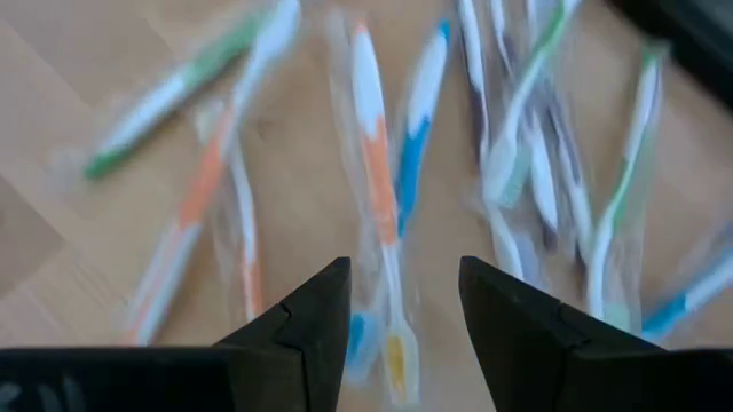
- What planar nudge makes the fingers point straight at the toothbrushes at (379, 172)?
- Move 0.5 cm to the left and 0.8 cm up to align with the toothbrushes at (379, 172).
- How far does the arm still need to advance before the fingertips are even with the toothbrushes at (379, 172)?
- 8.0 cm.
